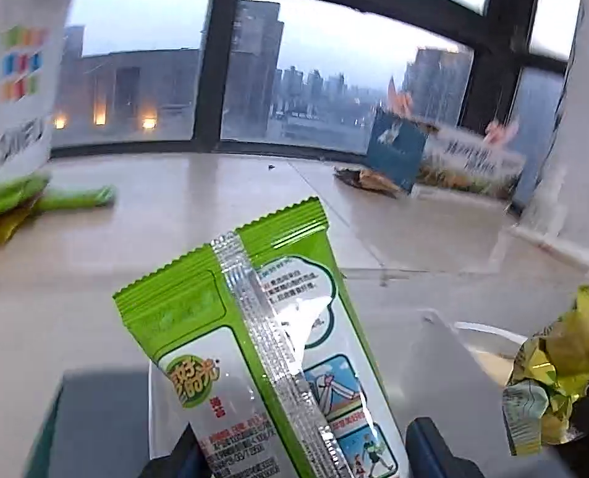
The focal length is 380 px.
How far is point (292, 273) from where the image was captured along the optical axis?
0.108 m

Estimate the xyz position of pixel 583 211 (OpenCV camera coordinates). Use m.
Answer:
(0.616, -0.098, 0.652)

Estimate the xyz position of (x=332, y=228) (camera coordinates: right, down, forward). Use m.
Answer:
(0.053, -0.016, 0.533)

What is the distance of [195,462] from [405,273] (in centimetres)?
40.0

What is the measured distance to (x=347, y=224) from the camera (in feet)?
1.814

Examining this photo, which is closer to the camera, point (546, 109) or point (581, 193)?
point (581, 193)

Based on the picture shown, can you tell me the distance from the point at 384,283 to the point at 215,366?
0.370 meters

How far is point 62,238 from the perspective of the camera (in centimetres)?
40.9

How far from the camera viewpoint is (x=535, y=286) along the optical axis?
52.7 cm

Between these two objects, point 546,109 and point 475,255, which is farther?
point 546,109

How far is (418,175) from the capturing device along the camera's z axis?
73.9 centimetres

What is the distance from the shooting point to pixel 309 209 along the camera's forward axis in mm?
116

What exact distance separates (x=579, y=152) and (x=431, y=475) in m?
0.873

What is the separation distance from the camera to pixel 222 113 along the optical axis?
0.863 m

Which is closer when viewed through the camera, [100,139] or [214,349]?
[214,349]

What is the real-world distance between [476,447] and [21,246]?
0.553m

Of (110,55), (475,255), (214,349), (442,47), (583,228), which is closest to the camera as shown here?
(214,349)

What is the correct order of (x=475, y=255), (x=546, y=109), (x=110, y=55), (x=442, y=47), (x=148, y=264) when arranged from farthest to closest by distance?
1. (x=442, y=47)
2. (x=546, y=109)
3. (x=110, y=55)
4. (x=475, y=255)
5. (x=148, y=264)

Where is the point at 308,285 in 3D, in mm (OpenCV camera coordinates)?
(4, 13, 106)

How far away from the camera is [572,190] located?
679 millimetres

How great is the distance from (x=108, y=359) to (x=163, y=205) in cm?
23.1

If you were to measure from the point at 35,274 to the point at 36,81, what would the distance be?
51.0cm

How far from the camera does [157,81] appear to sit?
792 millimetres
